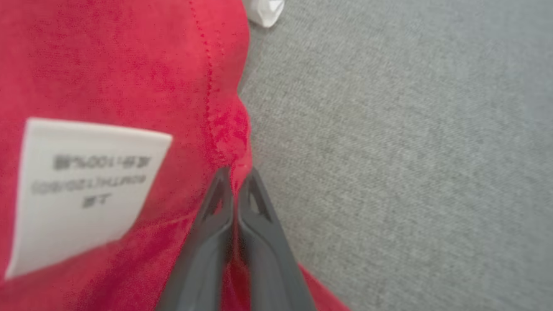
greater camera distance (point (445, 266), point (535, 114)):
point (535, 114)
point (458, 267) distance from lens:
10.5 centimeters
closest to lens, point (361, 277) or point (409, 40):
point (361, 277)
